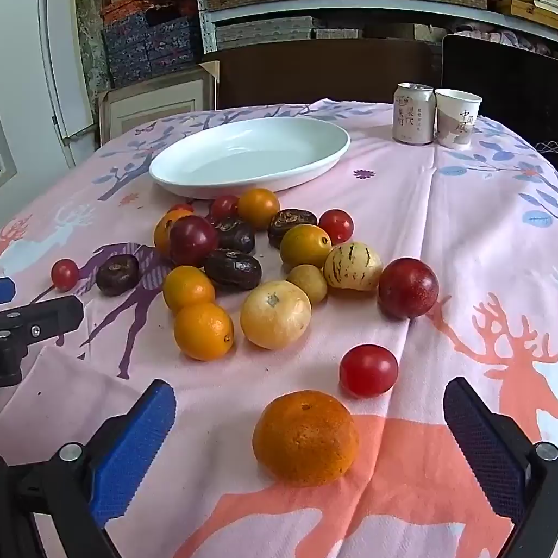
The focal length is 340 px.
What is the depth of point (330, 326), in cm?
21.5
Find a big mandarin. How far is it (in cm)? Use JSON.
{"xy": [307, 440], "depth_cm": 12.2}
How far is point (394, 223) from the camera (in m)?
0.298
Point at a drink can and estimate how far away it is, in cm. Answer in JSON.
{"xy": [412, 100], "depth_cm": 41.1}
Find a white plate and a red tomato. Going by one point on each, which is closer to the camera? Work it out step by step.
White plate: at (276, 154), depth ≈ 43.2 cm
Red tomato: at (367, 369), depth ≈ 16.6 cm
Compare the depths: 16.6 < 43.2
Answer: red tomato
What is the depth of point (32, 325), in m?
0.113
